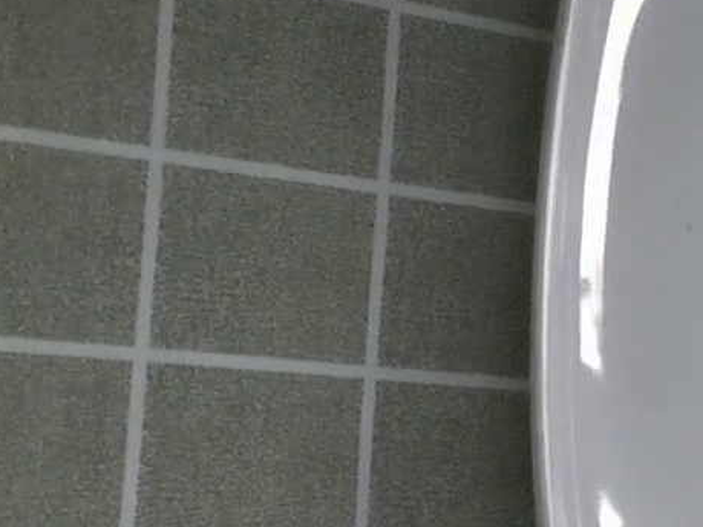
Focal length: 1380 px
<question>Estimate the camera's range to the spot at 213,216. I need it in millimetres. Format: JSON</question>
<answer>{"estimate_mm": 289}</answer>
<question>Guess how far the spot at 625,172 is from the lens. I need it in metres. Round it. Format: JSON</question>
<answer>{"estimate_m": 0.31}</answer>
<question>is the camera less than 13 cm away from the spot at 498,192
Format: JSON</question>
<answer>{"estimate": false}</answer>
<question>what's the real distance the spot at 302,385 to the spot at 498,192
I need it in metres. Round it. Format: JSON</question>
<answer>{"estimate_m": 0.06}</answer>
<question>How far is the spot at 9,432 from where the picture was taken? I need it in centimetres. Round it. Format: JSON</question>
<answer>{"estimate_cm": 27}</answer>
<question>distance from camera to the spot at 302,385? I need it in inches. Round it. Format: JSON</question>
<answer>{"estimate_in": 11}</answer>
